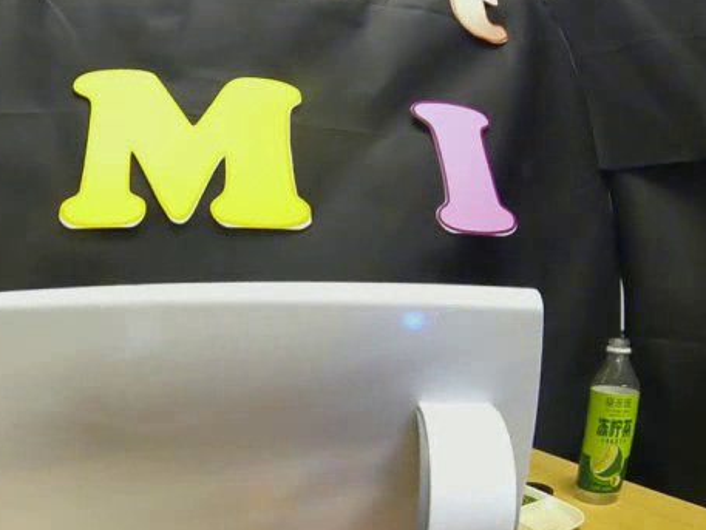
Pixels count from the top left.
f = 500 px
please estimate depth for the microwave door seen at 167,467 The depth is 4.4 inches.
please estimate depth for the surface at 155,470 The depth is 4.4 inches.
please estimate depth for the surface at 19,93 The depth is 22.0 inches.
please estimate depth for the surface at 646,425 The depth is 35.7 inches.
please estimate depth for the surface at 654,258 The depth is 37.5 inches.
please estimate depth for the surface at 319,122 The depth is 30.5 inches.
